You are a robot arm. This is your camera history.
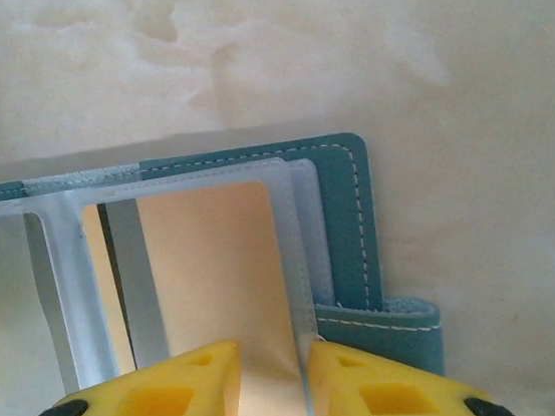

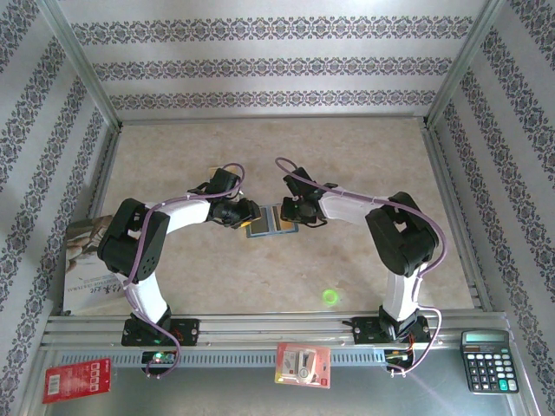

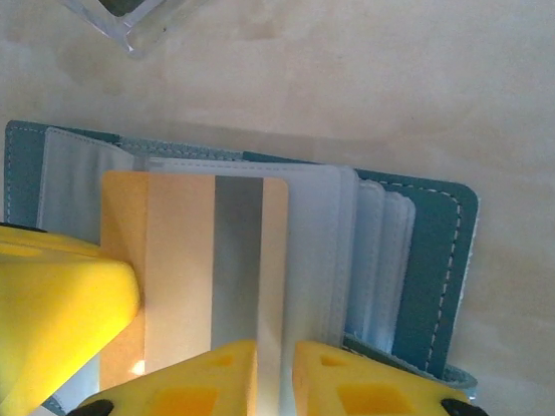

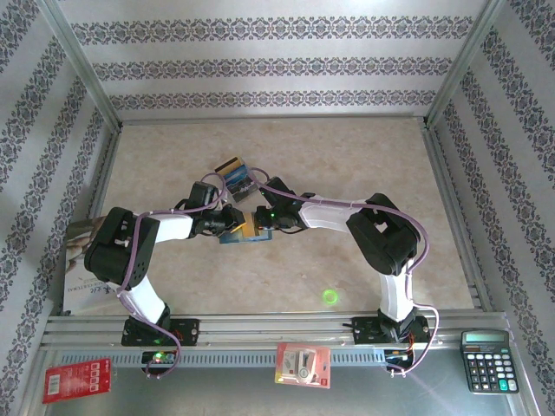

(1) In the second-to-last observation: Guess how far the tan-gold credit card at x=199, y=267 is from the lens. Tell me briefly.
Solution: 98 millimeters from the camera.
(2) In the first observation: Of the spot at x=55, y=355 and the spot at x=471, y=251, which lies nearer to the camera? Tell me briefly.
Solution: Should be the spot at x=471, y=251.
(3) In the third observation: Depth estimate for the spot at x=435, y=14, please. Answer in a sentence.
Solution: The spot at x=435, y=14 sits about 87 millimeters away.
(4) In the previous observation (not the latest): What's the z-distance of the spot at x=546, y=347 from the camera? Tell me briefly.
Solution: Roughly 81 millimeters.
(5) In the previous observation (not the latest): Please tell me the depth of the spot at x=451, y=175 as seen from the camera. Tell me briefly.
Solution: Estimated at 87 millimeters.
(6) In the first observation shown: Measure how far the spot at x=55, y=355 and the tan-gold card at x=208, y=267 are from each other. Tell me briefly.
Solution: Roughly 63 millimeters in a straight line.
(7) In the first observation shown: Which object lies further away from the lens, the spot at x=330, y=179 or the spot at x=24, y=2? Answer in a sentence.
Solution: It would be the spot at x=24, y=2.
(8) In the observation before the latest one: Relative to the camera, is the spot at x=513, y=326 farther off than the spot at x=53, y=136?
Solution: No.
